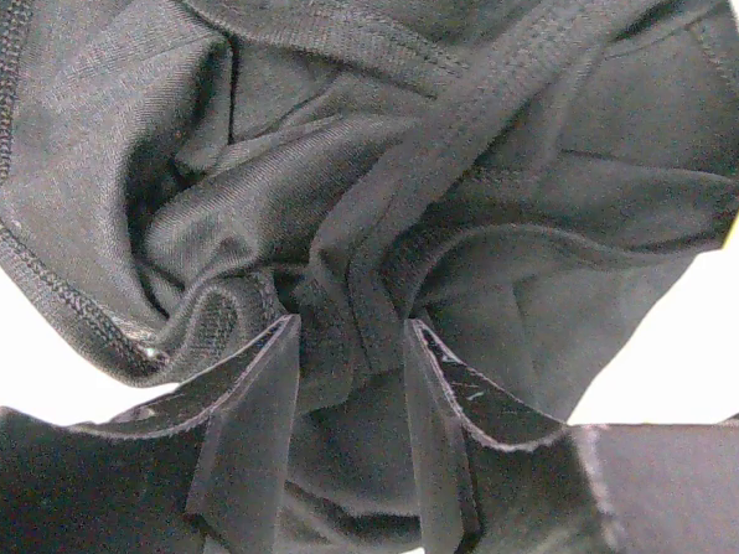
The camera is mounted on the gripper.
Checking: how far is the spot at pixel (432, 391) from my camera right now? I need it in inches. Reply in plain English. The photo places the spot at pixel (432, 391) at a depth of 3.6 in.
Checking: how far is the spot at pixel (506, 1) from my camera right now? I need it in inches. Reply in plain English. The photo places the spot at pixel (506, 1) at a depth of 5.4 in.
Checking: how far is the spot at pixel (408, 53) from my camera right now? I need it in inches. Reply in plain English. The photo places the spot at pixel (408, 53) at a depth of 5.5 in.
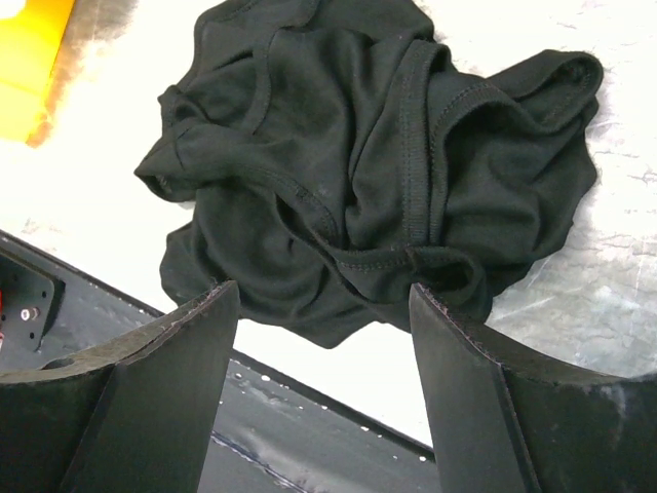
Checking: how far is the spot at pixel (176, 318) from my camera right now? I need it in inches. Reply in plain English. The photo places the spot at pixel (176, 318) at a depth of 4.1 in.
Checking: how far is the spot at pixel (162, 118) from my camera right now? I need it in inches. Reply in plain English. The photo places the spot at pixel (162, 118) at a depth of 11.6 in.
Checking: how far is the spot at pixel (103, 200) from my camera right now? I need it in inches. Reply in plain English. The photo places the spot at pixel (103, 200) at a depth of 13.8 in.
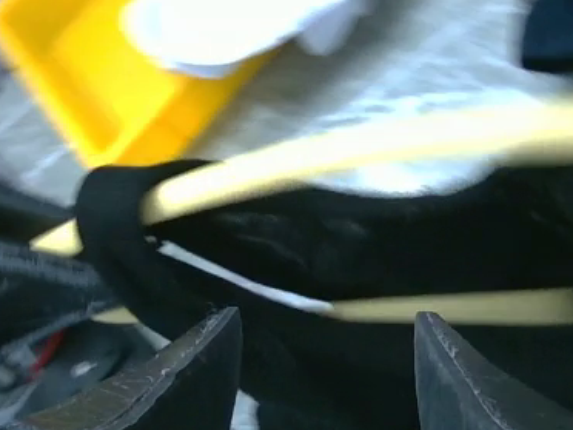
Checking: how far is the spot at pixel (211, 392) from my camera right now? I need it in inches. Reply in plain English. The photo places the spot at pixel (211, 392) at a depth of 4.6 in.
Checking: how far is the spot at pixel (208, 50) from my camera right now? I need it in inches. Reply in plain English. The photo places the spot at pixel (208, 50) at a depth of 17.1 in.
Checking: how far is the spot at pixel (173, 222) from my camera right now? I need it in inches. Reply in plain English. The photo places the spot at pixel (173, 222) at a depth of 7.2 in.
